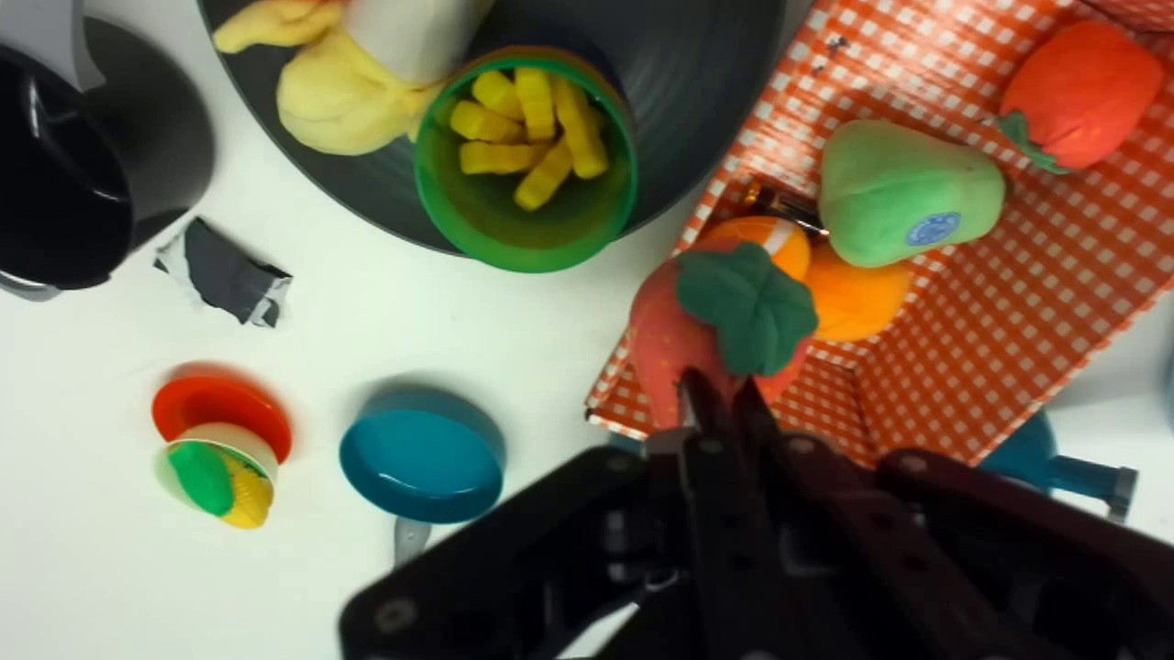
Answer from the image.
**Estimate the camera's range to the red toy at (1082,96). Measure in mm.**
264 mm

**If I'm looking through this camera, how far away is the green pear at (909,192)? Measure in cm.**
28.1 cm

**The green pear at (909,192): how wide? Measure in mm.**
55 mm

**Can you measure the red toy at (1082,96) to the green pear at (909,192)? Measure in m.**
0.071 m

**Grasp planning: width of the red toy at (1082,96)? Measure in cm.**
5.0 cm

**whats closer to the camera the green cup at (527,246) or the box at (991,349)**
the green cup

